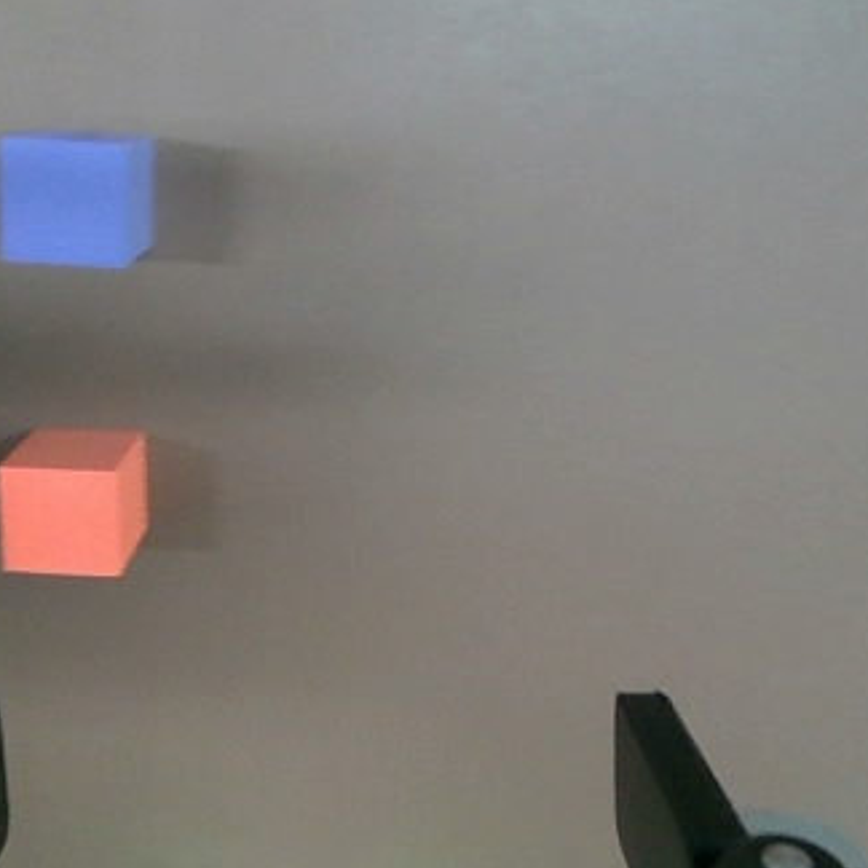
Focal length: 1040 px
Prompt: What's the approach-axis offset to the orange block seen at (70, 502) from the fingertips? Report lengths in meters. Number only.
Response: 0.366

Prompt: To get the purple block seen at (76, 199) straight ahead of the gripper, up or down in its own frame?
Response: up

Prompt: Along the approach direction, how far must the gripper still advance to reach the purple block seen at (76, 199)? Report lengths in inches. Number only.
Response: 13.4

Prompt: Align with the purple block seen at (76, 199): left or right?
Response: left

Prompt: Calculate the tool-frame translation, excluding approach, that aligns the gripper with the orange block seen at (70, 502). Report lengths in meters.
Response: left 0.145; down 0.069

